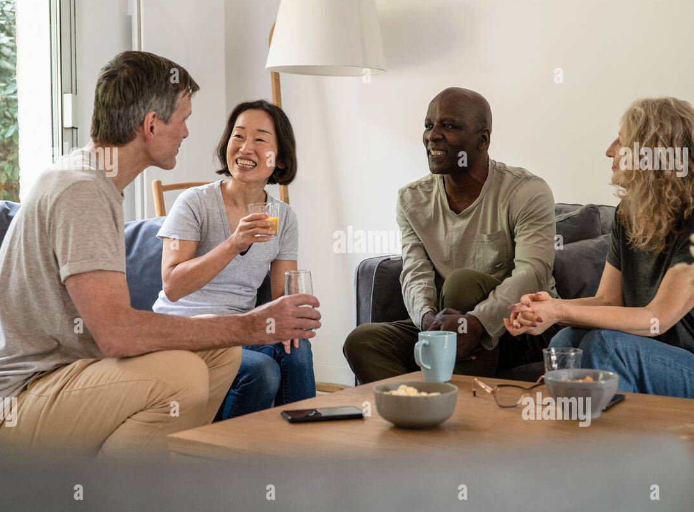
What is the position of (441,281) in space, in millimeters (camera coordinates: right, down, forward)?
(290, 79, 2582)

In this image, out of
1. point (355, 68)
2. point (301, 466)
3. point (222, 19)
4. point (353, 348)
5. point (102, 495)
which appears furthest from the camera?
point (222, 19)

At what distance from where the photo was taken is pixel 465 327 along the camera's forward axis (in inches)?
87.3

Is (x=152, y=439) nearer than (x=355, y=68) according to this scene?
Yes

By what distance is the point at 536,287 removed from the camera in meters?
2.35

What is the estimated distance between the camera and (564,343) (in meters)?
1.94

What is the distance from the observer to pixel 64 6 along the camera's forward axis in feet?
12.1

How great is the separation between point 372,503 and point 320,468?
88 millimetres

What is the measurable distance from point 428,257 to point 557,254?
1.29 feet

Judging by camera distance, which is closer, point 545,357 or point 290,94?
point 545,357

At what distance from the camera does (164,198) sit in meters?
3.97

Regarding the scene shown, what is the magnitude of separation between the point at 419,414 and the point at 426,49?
8.40ft

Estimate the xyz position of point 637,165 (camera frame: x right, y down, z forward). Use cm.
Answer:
(66, -21, 191)

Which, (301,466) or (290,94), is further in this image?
(290,94)

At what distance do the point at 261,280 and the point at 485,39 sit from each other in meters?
1.55

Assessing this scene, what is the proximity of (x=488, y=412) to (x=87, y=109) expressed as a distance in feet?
9.20

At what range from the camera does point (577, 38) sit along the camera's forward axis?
3159 mm

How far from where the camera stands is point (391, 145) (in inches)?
148

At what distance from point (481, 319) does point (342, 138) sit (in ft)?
6.15

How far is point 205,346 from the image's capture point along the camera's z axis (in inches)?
66.2

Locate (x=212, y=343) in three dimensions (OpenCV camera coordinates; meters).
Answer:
(-0.27, 0.18, 1.69)

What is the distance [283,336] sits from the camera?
5.59 ft

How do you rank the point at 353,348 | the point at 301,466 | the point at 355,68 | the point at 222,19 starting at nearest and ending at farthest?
the point at 301,466
the point at 353,348
the point at 355,68
the point at 222,19
